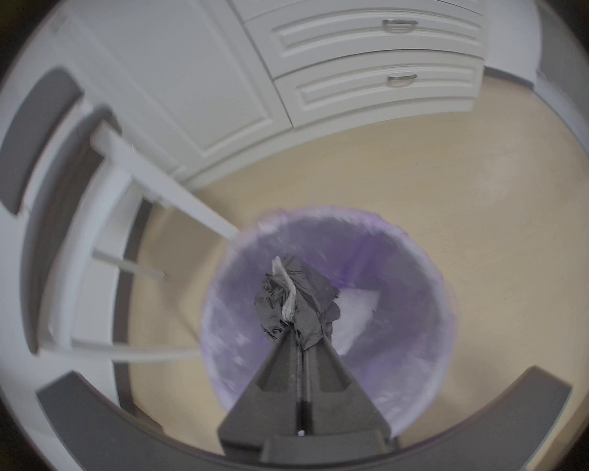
Which lies at the greater depth: the surface at (390,189) or the surface at (431,316)? Answer in a sentence. -> The surface at (390,189), it's more distant.
Which lies at the greater depth: the surface at (379,261) or the surface at (294,91)? Answer in a sentence. -> The surface at (294,91), it's more distant.
What is the direct line distance between the surface at (194,145) and the surface at (390,189) in m? Tell me briefly. -> Just about 0.671 m.
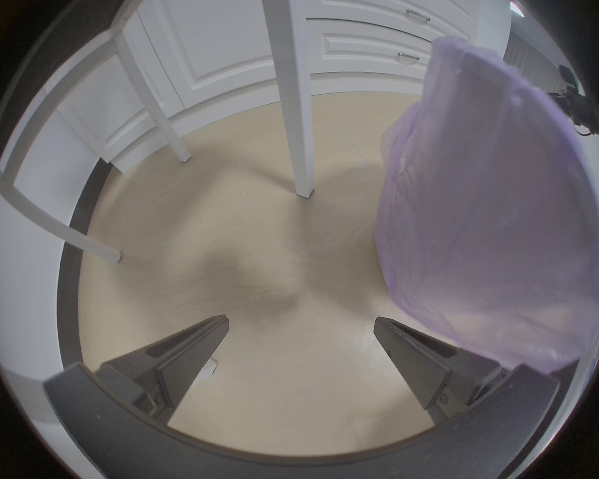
Which lies at the greater depth: the surface at (196,232) or the surface at (387,360)? Answer in a sentence. -> The surface at (196,232), it's more distant.
Which lies at the greater depth: the surface at (193,301) or the surface at (248,204)? Answer in a sentence. -> The surface at (248,204), it's more distant.
What is the direct line distance between the surface at (250,166) and the surface at (387,360) in m? Tell me briefly. -> Just about 0.434 m.
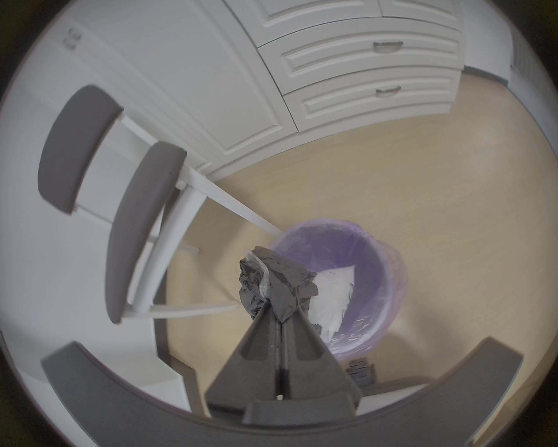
Which lies at the greater depth: the surface at (254,133) or the surface at (389,182)? Answer in a sentence. -> The surface at (254,133), it's more distant.
Which lies at the greater depth: the surface at (351,245) or the surface at (187,334)? Answer in a sentence. -> The surface at (187,334), it's more distant.
What is the direct line distance between the surface at (239,94) and the surface at (183,331) in m? Tell me briefly. -> Just about 1.122 m.
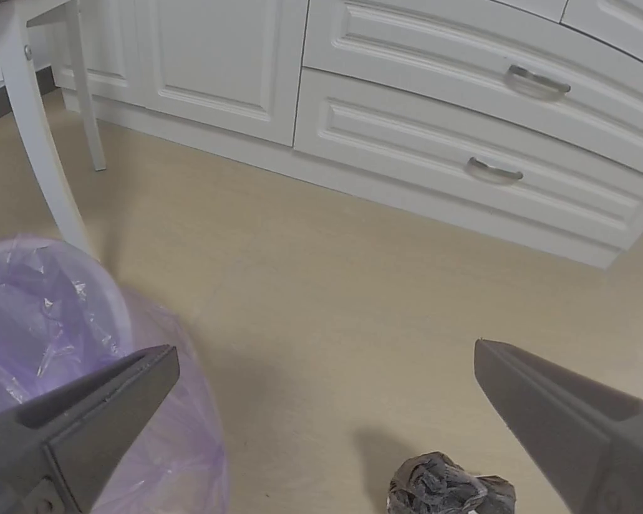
Which lies at the greater depth: the surface at (41,321) or the surface at (391,55)? Answer in a sentence. -> The surface at (391,55), it's more distant.
Which lies at the greater depth: the surface at (372,245) or the surface at (367,422)? Answer in a sentence. -> The surface at (372,245), it's more distant.
What is the direct line distance between the surface at (391,55) and the surface at (372,245) in m? Tell me briefly. -> Just about 0.344 m.
